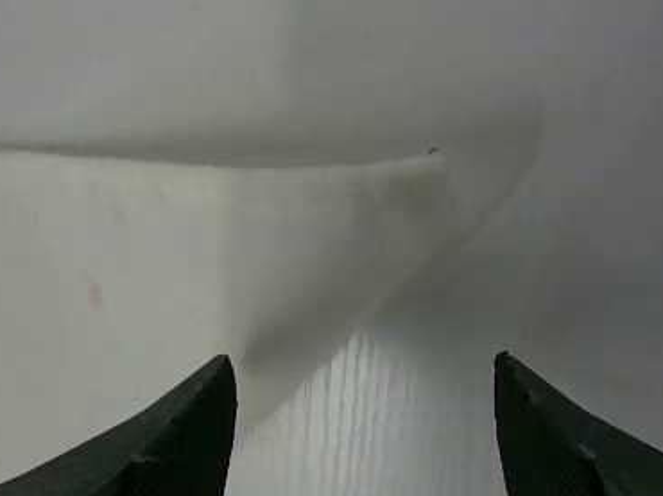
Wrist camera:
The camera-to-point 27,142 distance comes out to 0.201 m.
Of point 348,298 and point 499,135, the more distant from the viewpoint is point 348,298.
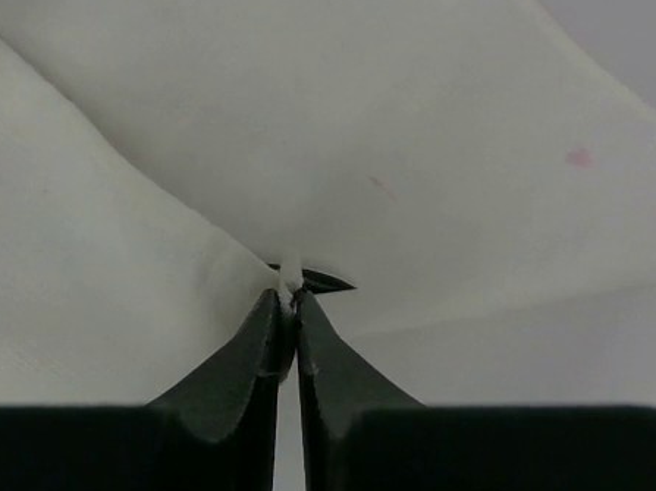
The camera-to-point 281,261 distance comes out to 0.200 m.
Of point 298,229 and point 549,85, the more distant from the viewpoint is point 549,85.
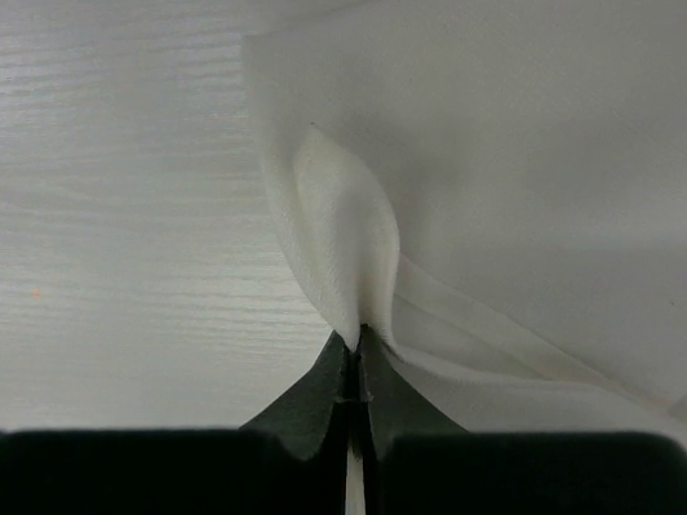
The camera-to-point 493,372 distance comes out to 0.153 m.
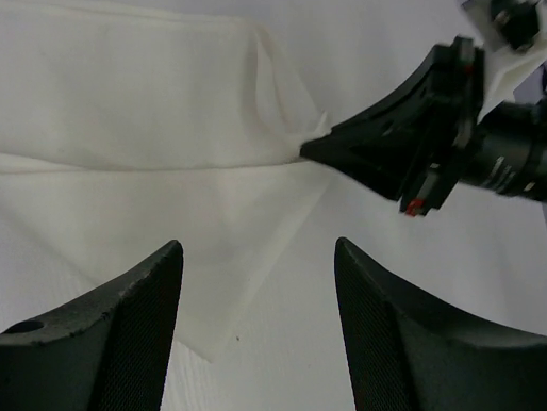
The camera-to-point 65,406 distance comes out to 0.061 m.
